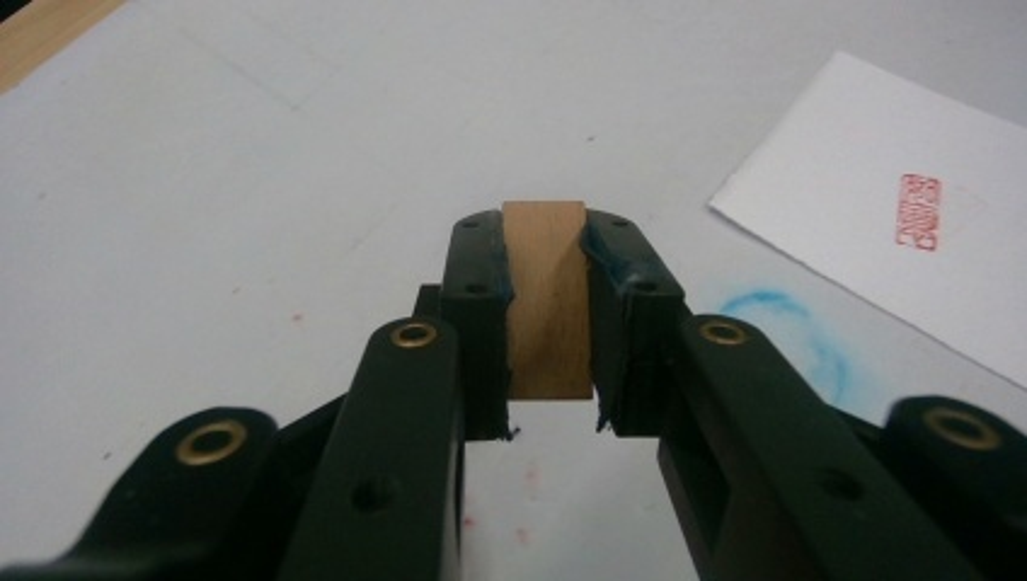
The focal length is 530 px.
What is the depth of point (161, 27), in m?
0.288
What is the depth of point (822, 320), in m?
0.184
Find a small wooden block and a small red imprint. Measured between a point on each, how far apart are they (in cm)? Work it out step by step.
Small wooden block: pixel (546, 315), depth ≈ 10.2 cm
Small red imprint: pixel (919, 221), depth ≈ 19.4 cm
Gap across the image ≈ 14.9 cm
Depth gap = 19.4 − 10.2 = 9.2 cm
Straight-line distance = √(gap across the image² + depth gap²) = √(14.9² + 9.2²) = 17.5 cm
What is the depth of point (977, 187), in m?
0.197
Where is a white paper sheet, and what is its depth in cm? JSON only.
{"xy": [878, 187], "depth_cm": 20.1}
